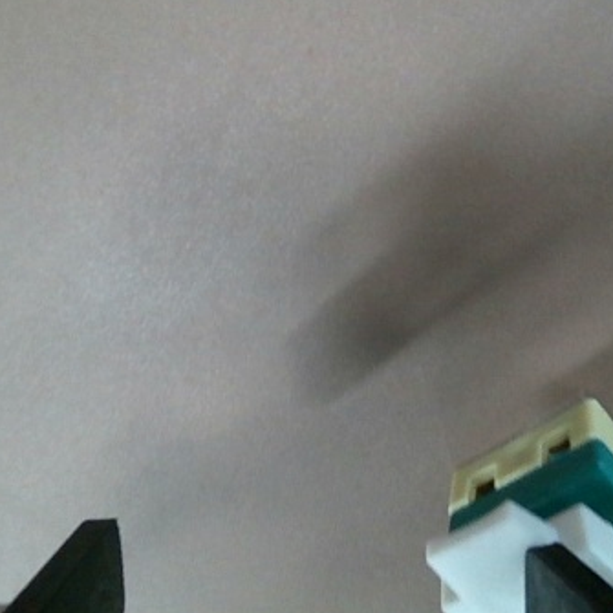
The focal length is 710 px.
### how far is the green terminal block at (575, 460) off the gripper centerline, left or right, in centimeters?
Right 5.5 centimeters.

